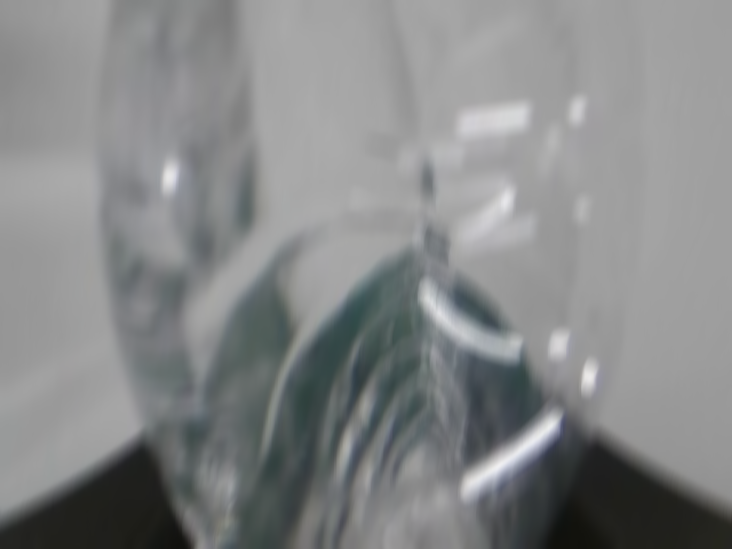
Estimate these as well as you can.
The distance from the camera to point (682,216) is 370 millimetres.
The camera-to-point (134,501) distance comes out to 67 millimetres.
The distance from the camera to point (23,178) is 202 millimetres.
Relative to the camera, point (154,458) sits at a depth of 79 millimetres.
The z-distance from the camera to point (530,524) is 85 millimetres.
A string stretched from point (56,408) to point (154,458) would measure 169 millimetres.
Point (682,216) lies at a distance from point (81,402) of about 361 millimetres.
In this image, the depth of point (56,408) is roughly 218 millimetres.
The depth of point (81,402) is 229 millimetres.
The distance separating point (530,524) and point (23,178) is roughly 200 millimetres.
